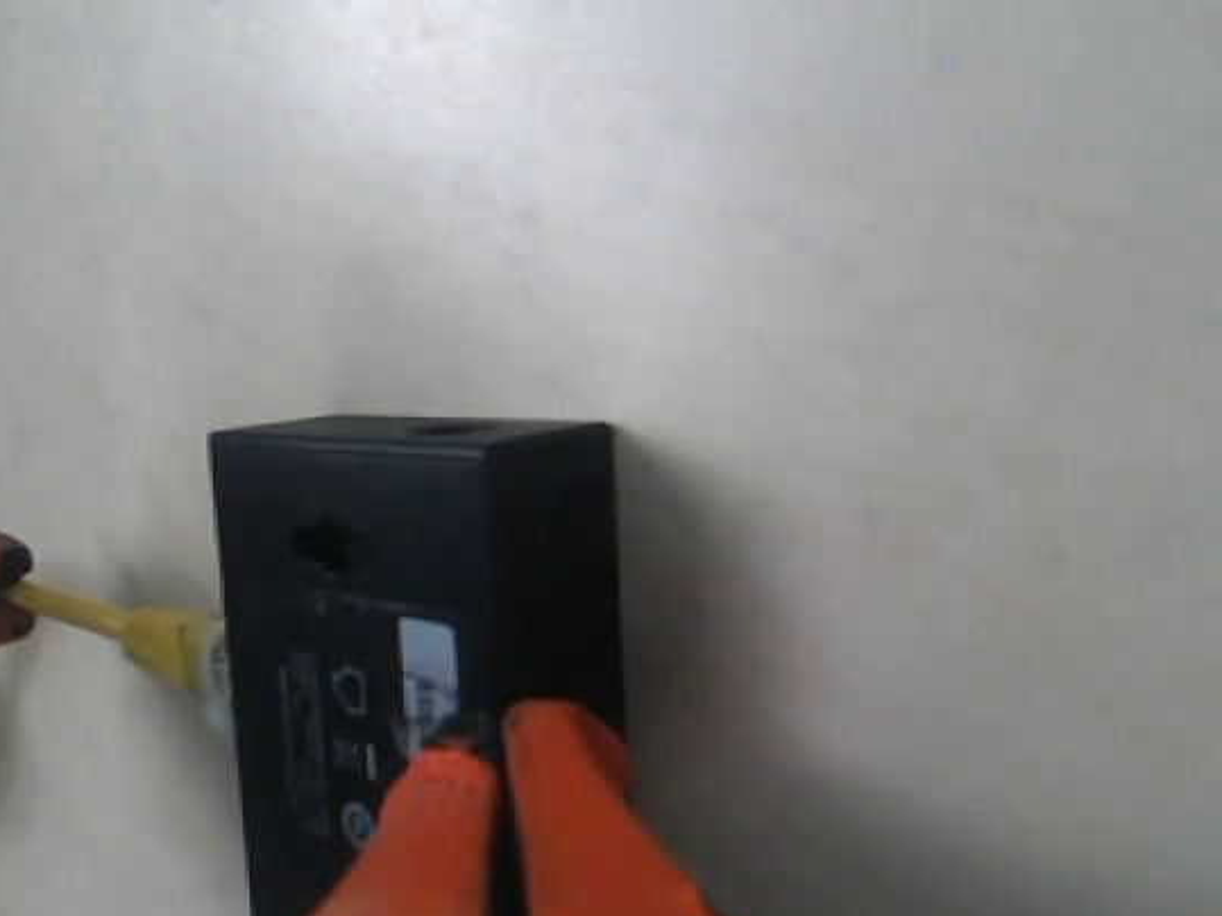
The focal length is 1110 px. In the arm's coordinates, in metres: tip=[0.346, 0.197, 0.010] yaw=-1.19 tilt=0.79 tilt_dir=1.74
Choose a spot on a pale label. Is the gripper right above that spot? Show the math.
Pale label: at (425, 667)
Spot straight below the gripper: (631, 758)
Gap right in the picture ≈ -0.007 m
Gap up in the picture ≈ 0.017 m
Picture right, in the arm's axes = (cos(yaw), sin(yaw)) = (cos(-1.19), sin(-1.19)) = (0.372, -0.928)
Picture up, in the arm's axes = (-sin(yaw), cos(yaw)) = (0.928, 0.372)
Move = gap right × picture right + gap up × picture up = -0.007 × (0.372, -0.928) + 0.017 × (0.928, 0.372) = (0.013, 0.013) m
Goal = tip + move = (0.346, 0.197) + (0.013, 0.013) = (0.359, 0.210) m
Length of the move = √(0.013² + 0.013²) = 0.018 m
Lined up (within 0.02 m)? 0.018 < 0.02, so yes
